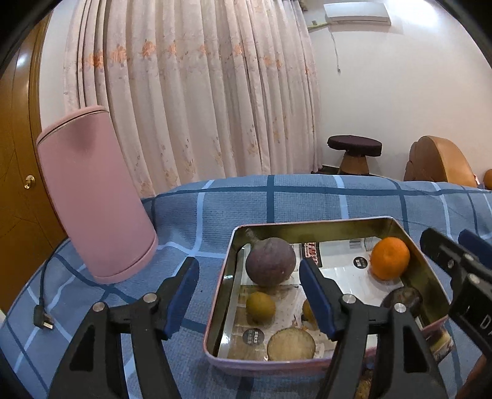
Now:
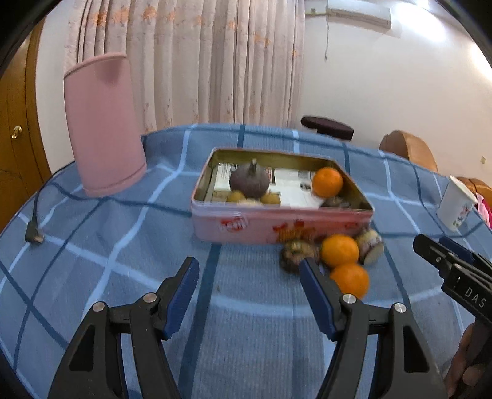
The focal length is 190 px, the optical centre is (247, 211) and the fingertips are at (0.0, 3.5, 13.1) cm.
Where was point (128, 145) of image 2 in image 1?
[126, 225]
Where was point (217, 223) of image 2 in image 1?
[242, 370]
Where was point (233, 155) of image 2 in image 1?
[263, 231]
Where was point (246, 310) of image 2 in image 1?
out of view
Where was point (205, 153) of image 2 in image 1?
[226, 225]
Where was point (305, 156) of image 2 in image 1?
[357, 219]
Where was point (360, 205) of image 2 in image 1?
[431, 292]
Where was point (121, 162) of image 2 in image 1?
[121, 247]
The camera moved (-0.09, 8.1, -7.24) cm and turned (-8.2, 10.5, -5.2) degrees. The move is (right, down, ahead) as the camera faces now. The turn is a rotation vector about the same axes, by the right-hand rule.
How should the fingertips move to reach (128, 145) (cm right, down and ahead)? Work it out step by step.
Same point in image 1: (126, 225)
Lens distortion: too large to triangulate
Depth by eye: about 24.9 cm
Right of the camera: about -19.4 cm
Down from the camera: about -10.6 cm
Offset = (right, down, depth) - fingertips = (-19.4, -10.6, 24.9) - (0.0, 3.5, 13.1) = (-19.4, -14.1, 11.8) cm
Between the fingers? no
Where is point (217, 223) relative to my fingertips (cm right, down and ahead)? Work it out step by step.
Same point in image 1: (242, 370)
Lens distortion: too large to triangulate
Depth by eye: about 17.8 cm
Right of the camera = (x - centre x) * depth / focal length = (217 - 247) * 17.8 / 190 = -2.8 cm
Down from the camera = (y - centre y) * depth / focal length = (223 - 211) * 17.8 / 190 = 1.1 cm
Offset = (right, down, depth) - fingertips = (-2.8, 1.1, 17.8) - (0.0, 3.5, 13.1) = (-2.8, -2.4, 4.7) cm
Between the fingers? no
